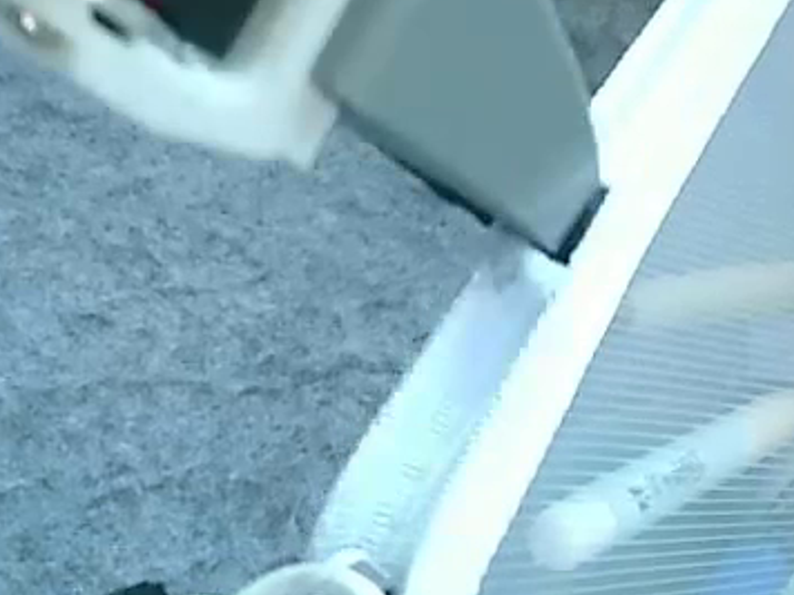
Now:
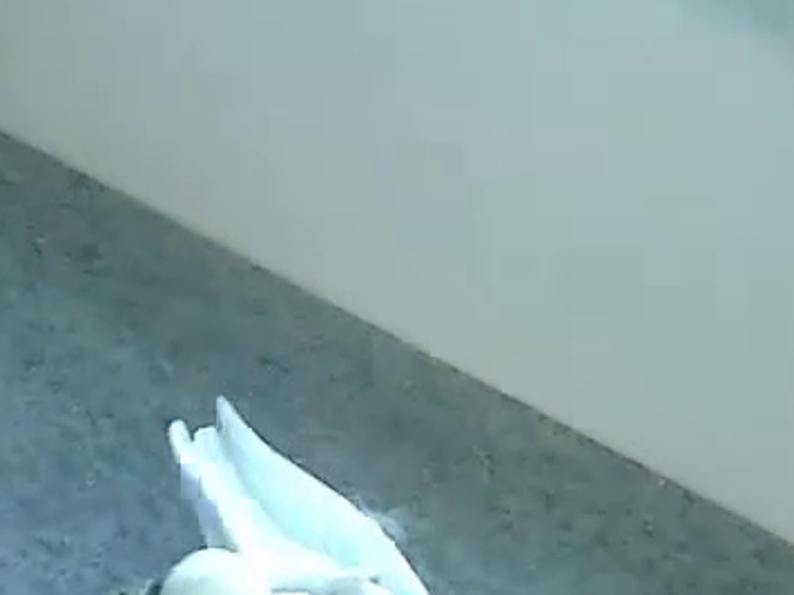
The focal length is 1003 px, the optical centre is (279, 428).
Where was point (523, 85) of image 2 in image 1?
out of view
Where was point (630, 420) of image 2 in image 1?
out of view
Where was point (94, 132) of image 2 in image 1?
out of view
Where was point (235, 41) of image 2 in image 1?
out of view
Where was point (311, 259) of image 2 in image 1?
out of view
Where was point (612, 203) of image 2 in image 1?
out of view
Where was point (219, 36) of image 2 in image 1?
out of view
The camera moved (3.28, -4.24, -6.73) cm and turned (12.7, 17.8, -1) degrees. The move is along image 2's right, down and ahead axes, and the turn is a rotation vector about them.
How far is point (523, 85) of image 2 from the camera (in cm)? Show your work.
Same point in image 1: out of view, so can't triangulate
Estimated depth ≈ 41.2 cm
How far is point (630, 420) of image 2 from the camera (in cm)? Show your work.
Same point in image 1: out of view, so can't triangulate
Estimated depth ≈ 47.2 cm
